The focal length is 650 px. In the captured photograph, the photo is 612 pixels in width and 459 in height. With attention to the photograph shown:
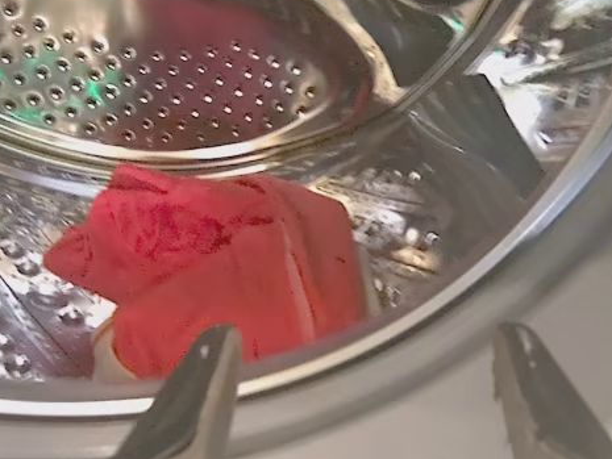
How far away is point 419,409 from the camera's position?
7.84 inches

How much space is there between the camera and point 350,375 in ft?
0.753

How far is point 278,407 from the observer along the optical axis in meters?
0.233

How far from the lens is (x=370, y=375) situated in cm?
22.4

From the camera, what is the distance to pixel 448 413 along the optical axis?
0.625ft

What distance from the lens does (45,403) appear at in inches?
9.60
